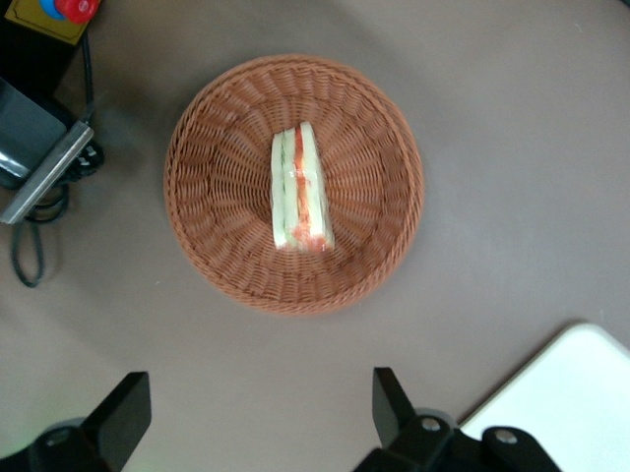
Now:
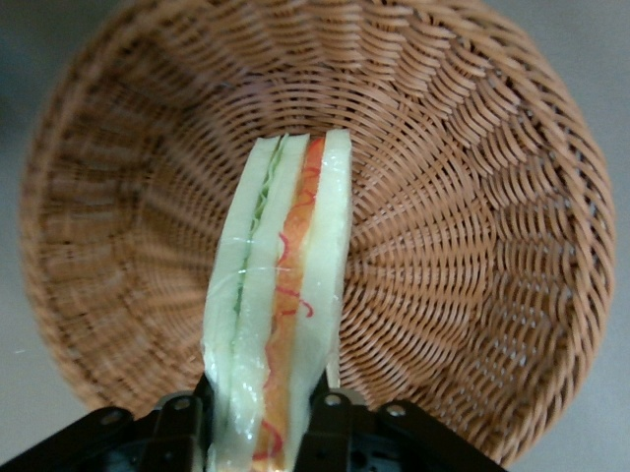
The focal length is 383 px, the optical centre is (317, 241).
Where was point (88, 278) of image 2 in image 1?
[195, 221]
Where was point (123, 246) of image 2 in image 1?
[207, 204]
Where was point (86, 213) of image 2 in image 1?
[190, 189]
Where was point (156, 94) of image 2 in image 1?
[212, 127]
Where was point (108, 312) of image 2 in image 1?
[207, 237]
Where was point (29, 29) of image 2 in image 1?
[144, 113]
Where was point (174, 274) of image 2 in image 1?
[234, 213]
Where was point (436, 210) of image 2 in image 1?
[349, 149]
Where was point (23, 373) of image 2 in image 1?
[163, 293]
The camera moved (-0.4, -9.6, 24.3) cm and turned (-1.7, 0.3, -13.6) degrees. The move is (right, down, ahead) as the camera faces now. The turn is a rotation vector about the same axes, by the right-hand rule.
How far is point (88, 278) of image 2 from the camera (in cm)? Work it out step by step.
In image 1: (195, 221)
Lens distortion: small
Without the rotation = (195, 221) rotated by (1.7, -0.3, 13.6) degrees = (202, 181)
Disparity in x = 202 − 88 = 114 px
Pixels from centre = 202 − 317 = -115 px
Depth = (focal length × move right − pixels from centre × move ahead) / disparity = (383 × (-0.4) − (-115) × 24.3) / 114 = (-153.2 − (-2794.5)) / 114 = 2641.3 / 114 = 23.2 cm
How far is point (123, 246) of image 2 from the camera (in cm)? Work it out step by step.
In image 1: (207, 204)
Lens distortion: small
Without the rotation = (207, 204) rotated by (1.7, -0.3, 13.6) degrees = (218, 167)
Disparity in x = 218 − 123 = 95 px
Pixels from centre = 218 − 317 = -99 px
Depth = (focal length × move right − pixels from centre × move ahead) / disparity = (383 × (-0.4) − (-99) × 24.3) / 95 = (-153.2 − (-2405.7)) / 95 = 2252.5 / 95 = 23.7 cm
